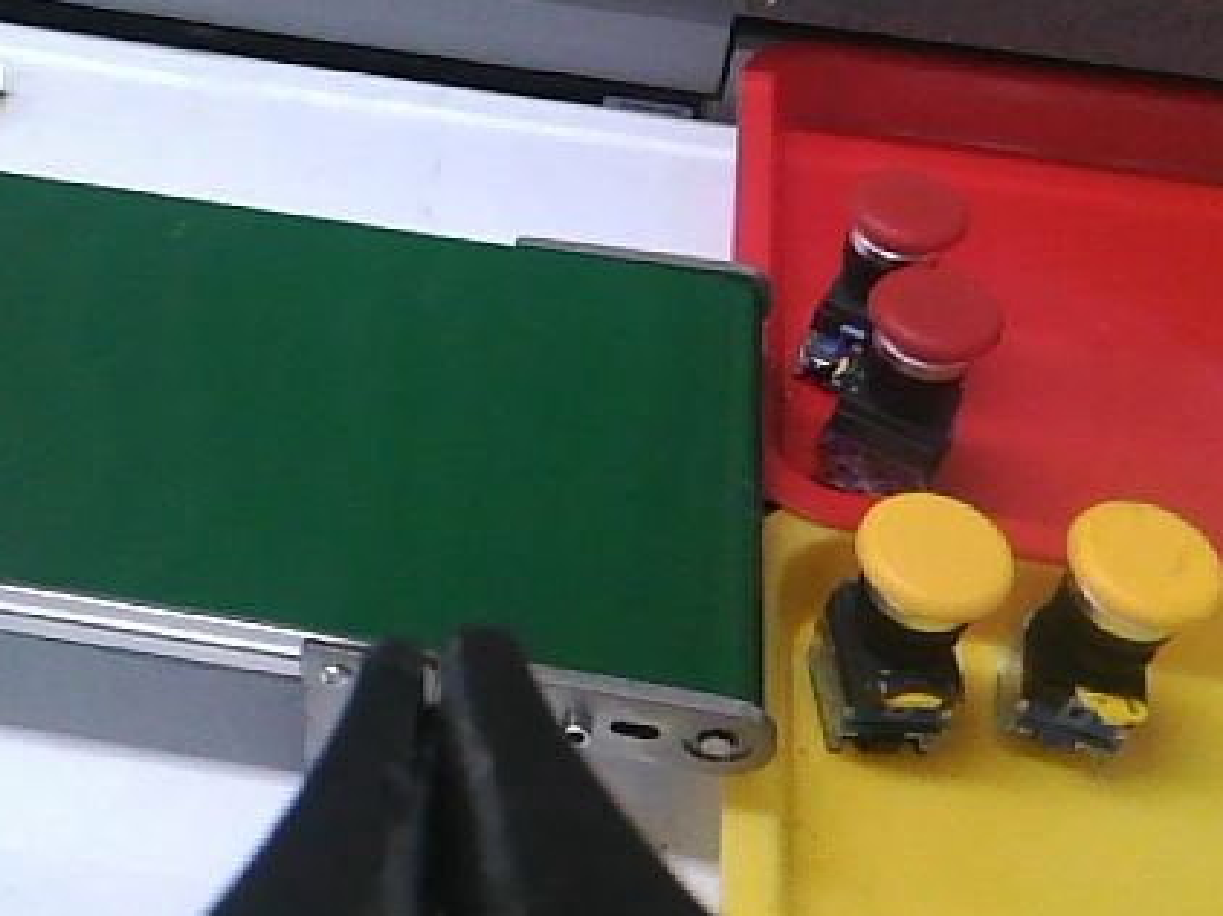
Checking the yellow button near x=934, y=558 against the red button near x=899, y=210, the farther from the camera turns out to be the red button.
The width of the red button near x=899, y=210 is 3.5 centimetres.
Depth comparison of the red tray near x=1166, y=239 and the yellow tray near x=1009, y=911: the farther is the red tray.
